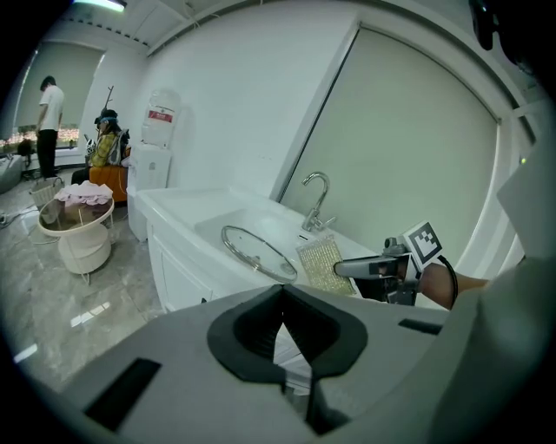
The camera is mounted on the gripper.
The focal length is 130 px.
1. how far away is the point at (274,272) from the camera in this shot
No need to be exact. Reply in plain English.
Roughly 48 cm.
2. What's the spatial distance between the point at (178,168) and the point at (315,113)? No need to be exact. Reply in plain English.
~111 cm
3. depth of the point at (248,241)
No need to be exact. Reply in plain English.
Depth: 54 cm.
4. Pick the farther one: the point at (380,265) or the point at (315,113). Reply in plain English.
Probably the point at (315,113).
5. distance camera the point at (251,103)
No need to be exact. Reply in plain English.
It's 61 cm away.
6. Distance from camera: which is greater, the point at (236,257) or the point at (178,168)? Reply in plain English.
The point at (178,168), I'd say.
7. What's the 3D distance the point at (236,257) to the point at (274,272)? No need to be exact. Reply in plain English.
It comes to 16 cm.
